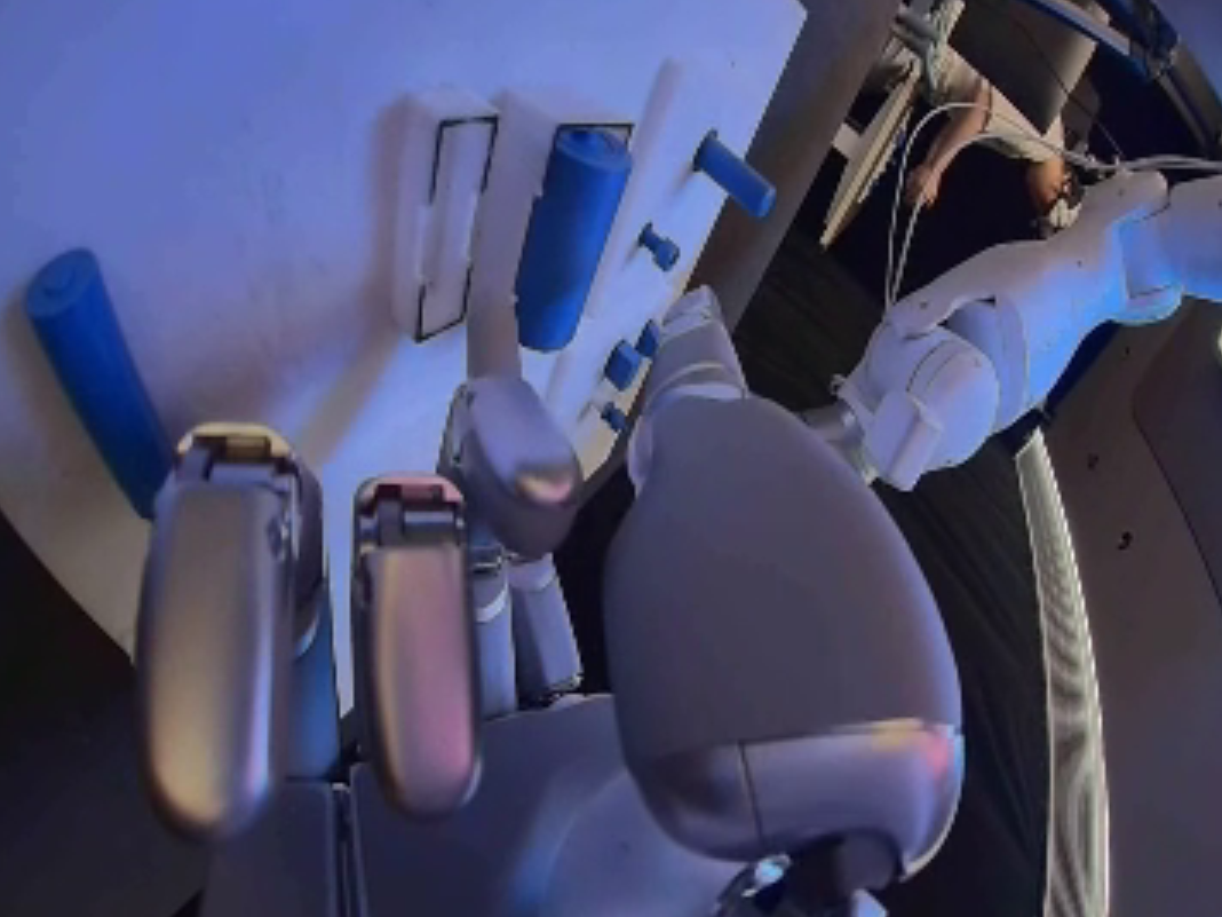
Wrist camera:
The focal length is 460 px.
How wide must the gripper open to fit around the blue block at x=588, y=170 in centimetres? Number only. 2.3
Along the viewing direction, how far away is the blue block at x=588, y=170 in centimetres? Number only. 12.1
